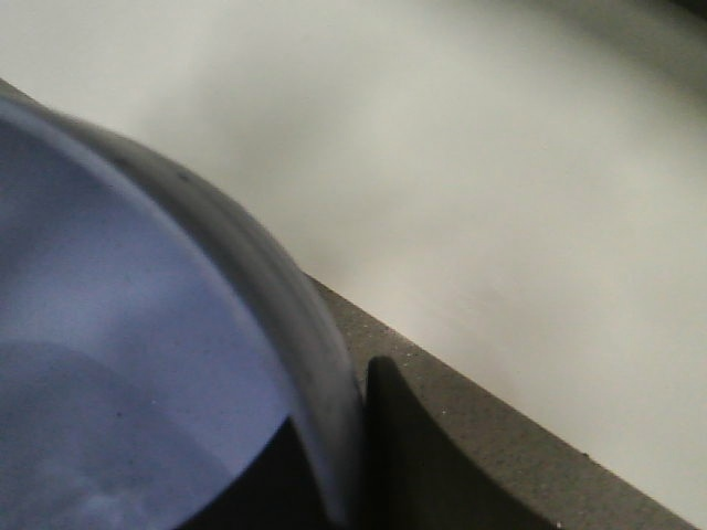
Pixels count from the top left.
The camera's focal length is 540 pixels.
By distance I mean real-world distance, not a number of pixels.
distance the spot at pixel (366, 146) to the spot at pixel (347, 337): 15.4 cm.
farther object (the spot at pixel (257, 213) | the spot at pixel (588, 107)): The spot at pixel (257, 213).
the spot at pixel (118, 118) camera distance: 41.5 cm.
farther of the spot at pixel (347, 337) and the spot at pixel (460, 211): The spot at pixel (347, 337).
depth at the spot at pixel (366, 146): 33.0 cm.
